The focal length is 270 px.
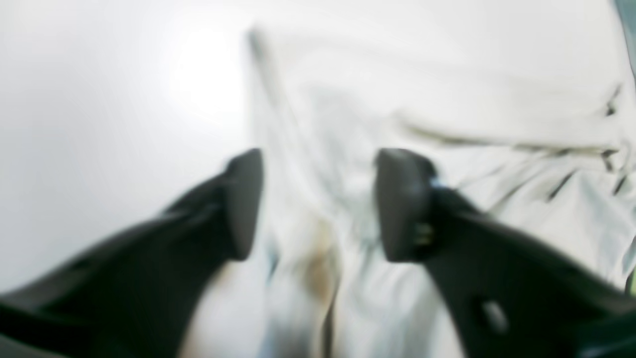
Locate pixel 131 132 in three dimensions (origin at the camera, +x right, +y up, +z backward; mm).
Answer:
(-96, 25, -134)

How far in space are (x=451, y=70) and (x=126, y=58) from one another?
23.1 centimetres

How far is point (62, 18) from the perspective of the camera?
125 mm

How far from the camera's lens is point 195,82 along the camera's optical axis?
0.148 m

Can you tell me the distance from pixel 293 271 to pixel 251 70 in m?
0.125

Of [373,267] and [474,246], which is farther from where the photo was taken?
[373,267]

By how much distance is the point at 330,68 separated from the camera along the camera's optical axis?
0.597ft

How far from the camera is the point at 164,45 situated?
0.142 meters

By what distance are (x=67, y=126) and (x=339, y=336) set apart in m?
0.192

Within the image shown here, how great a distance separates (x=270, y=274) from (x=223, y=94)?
10.9 cm

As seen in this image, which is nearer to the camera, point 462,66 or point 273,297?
point 273,297

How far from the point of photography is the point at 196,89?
0.148 meters

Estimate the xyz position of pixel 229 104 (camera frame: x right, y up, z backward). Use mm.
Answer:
(-54, 44, -155)

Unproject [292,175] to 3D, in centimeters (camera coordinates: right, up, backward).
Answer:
(-1.9, 0.4, -17.1)

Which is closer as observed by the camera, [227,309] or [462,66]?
[227,309]

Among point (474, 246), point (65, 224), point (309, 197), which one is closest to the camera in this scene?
point (474, 246)

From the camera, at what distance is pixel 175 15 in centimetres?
14.5

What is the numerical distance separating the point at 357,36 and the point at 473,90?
0.120m

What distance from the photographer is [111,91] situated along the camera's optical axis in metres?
0.132

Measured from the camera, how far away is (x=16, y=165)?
11.7cm

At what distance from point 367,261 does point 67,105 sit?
0.619 ft

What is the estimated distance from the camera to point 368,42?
0.642ft

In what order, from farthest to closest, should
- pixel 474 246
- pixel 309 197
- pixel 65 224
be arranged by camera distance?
1. pixel 309 197
2. pixel 65 224
3. pixel 474 246
